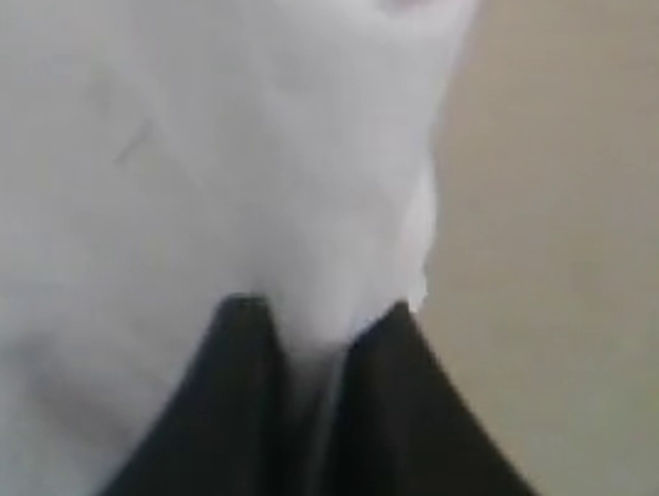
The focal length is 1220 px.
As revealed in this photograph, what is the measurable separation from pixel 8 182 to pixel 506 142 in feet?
0.271

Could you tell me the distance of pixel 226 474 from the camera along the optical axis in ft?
0.285

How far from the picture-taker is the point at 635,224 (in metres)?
0.179

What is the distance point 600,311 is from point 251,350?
3.74 inches

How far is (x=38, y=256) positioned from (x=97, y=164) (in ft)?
0.072

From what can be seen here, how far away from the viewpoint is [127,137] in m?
0.192

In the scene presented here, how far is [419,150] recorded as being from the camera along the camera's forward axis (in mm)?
183

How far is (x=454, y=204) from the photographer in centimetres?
18.6

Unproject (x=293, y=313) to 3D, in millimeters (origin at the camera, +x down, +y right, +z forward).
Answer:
(6, -3, 114)

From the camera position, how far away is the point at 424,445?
91 mm

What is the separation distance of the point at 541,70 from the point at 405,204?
30 mm

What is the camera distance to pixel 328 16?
16.8 cm

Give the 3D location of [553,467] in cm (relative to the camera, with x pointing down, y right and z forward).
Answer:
(3.4, 3.5, 20.1)

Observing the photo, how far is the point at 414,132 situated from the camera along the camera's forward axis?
0.181 metres

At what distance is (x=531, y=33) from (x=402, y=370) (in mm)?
83

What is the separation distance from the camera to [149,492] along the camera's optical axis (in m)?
0.085

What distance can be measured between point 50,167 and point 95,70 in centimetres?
2.0

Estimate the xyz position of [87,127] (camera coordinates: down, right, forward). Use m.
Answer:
(-0.019, -0.038, 0.193)
